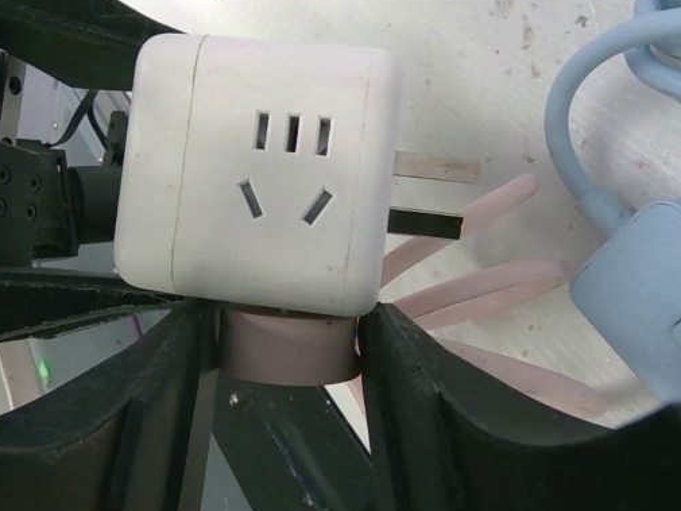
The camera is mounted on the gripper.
Along the camera's viewing axis, pixel <584, 194> is 0.19 m out.
Between pixel <205, 301> and pixel <451, 146>, the nearer to the camera turns out to be pixel <205, 301>.
From pixel <584, 194> to pixel <205, 301> it is 0.13 m.
